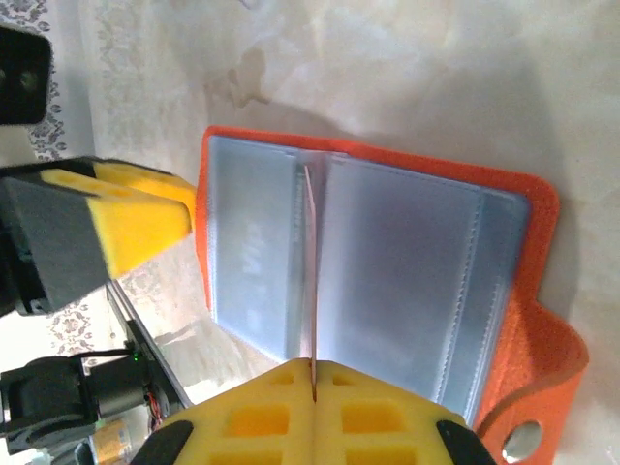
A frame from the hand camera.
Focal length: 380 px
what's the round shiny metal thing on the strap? a snap button
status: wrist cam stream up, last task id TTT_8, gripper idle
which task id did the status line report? The last task id reported was TTT_8.
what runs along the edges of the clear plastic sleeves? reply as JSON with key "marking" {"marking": "stitch-like seam lines"}
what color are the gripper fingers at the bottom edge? They're yellow with dark pads on the sides.
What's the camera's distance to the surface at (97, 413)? 420 millimeters
